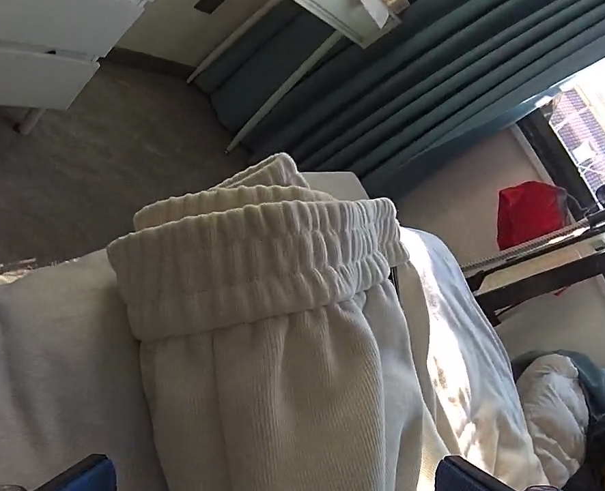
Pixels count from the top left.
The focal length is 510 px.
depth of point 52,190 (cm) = 111.7
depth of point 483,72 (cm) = 152.1
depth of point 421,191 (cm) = 173.2
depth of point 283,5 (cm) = 174.2
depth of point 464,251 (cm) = 167.3
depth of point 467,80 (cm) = 154.2
